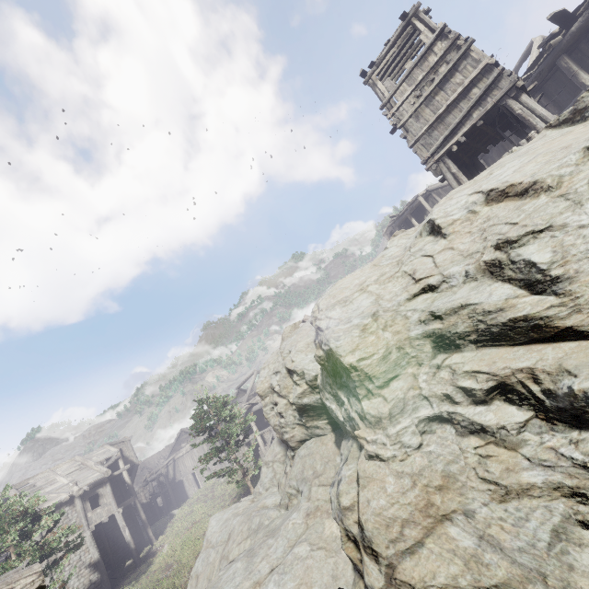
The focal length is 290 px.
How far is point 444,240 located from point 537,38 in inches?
907

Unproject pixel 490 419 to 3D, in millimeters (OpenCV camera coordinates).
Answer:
(2710, 1720, 4062)

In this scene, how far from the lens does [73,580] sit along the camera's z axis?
20.2 meters

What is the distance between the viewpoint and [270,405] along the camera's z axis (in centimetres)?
1255

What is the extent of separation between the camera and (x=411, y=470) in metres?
4.42

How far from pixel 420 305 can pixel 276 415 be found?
341 inches

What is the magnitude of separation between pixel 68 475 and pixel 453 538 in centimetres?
3265

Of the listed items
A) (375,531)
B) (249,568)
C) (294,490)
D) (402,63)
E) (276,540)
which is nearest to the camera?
(375,531)

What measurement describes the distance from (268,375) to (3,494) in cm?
1664

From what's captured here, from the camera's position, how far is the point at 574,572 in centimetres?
311

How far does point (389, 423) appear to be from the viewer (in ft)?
15.4

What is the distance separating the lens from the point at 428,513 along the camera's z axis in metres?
4.05

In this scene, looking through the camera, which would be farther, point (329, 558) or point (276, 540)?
point (276, 540)

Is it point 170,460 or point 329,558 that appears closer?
point 329,558

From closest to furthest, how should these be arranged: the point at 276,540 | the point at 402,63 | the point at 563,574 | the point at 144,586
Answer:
1. the point at 563,574
2. the point at 276,540
3. the point at 402,63
4. the point at 144,586

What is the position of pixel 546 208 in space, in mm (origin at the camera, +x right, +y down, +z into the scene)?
(3542, -1211, 4145)

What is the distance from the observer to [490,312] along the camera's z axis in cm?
421

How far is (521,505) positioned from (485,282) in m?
2.96

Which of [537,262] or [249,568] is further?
[249,568]

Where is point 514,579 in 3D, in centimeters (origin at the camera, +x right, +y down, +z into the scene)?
(245, 317, 328)

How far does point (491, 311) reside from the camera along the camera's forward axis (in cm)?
418

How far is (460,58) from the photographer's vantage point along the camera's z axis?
36.5 ft

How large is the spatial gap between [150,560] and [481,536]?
27.0 meters
